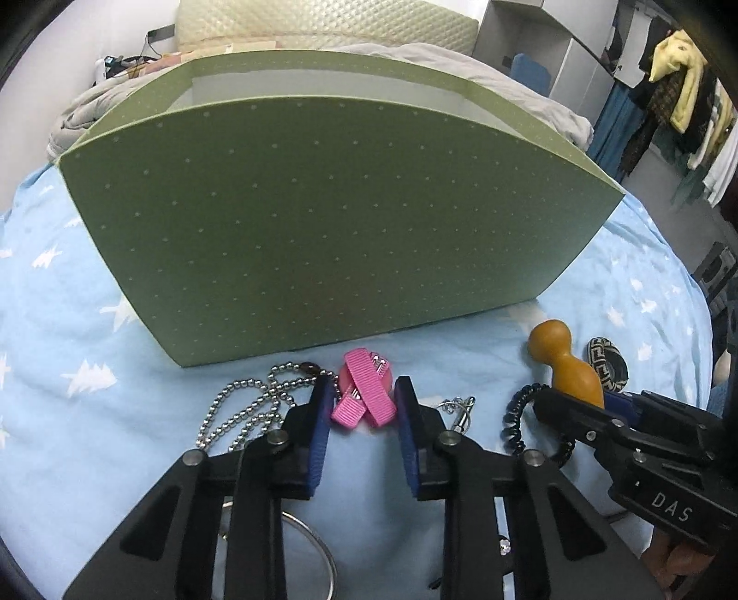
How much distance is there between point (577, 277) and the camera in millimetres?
218

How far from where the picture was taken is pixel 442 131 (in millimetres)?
63

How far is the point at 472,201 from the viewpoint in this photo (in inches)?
3.42

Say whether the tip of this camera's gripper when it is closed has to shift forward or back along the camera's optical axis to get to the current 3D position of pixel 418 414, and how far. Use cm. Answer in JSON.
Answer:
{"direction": "back", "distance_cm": 3.7}

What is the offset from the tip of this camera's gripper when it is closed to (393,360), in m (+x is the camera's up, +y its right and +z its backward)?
(0.011, 0.015, -0.007)

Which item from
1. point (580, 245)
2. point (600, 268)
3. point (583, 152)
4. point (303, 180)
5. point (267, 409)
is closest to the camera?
point (303, 180)

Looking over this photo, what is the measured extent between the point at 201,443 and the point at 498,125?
292mm

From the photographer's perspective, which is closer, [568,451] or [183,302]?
[183,302]

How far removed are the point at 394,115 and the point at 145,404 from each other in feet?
0.49

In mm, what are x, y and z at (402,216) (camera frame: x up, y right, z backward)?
(29, 12, -84)

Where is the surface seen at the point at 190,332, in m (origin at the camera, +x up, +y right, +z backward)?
(-0.008, -0.065, -0.093)

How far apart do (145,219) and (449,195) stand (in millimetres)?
87

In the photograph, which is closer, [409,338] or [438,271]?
[438,271]

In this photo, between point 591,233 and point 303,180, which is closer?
point 303,180

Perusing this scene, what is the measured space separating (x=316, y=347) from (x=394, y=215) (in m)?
0.07

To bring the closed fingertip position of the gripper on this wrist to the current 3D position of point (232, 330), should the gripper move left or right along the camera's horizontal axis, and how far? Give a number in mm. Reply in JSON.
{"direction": "left", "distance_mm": 50}

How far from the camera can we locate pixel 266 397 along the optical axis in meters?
0.12

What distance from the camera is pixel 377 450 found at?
0.363ft

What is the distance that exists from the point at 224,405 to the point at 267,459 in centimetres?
5.3

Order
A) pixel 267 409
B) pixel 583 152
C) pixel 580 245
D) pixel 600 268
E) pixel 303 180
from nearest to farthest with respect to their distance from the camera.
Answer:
pixel 303 180
pixel 267 409
pixel 580 245
pixel 600 268
pixel 583 152

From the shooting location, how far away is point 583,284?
0.703ft

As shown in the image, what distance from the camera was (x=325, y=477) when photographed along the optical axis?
0.10 meters

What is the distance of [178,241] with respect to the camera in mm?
62

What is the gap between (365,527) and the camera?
90 millimetres

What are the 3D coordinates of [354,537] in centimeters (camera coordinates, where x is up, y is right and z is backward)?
(-9.0, -0.4, -8.7)

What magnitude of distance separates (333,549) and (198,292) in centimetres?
10.8

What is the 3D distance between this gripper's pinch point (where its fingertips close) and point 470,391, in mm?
55
